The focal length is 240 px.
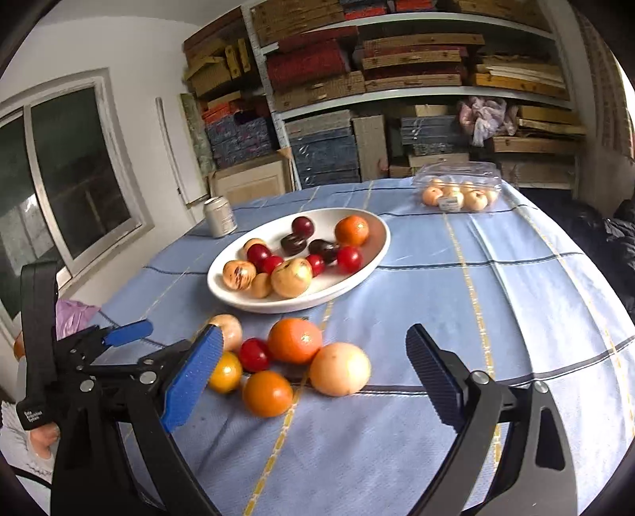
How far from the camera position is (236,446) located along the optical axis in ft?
0.470

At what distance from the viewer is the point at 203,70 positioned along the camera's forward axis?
1.213 meters

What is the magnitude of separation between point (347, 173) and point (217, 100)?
3.658 ft

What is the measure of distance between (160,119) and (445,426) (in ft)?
6.114

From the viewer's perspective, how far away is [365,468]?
11.5 centimetres

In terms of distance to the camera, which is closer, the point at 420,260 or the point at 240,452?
the point at 240,452

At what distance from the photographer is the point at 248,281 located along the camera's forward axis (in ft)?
1.000

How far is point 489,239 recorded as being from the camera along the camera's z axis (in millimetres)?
289

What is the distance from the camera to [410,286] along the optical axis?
260 mm

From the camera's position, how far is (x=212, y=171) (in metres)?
1.643

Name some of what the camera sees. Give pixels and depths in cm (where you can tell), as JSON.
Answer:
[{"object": "pale round fruit", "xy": [340, 369], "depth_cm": 16.5}, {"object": "red fruit", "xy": [254, 355], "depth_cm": 19.7}, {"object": "pale apple", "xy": [229, 329], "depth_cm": 22.9}, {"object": "purple bag", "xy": [74, 314]}, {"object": "metal can", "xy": [219, 216], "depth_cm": 52.5}, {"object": "white bowl", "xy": [379, 241]}]

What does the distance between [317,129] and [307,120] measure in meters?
0.088

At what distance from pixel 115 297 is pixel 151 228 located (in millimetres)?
1080

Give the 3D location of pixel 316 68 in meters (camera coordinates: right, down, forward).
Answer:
(0.015, -0.993, 0.971)

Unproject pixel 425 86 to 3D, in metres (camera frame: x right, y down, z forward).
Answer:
(0.581, -0.906, 0.926)

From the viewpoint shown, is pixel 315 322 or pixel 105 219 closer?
pixel 315 322

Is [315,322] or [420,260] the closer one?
[315,322]

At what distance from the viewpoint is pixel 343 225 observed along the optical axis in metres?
0.327
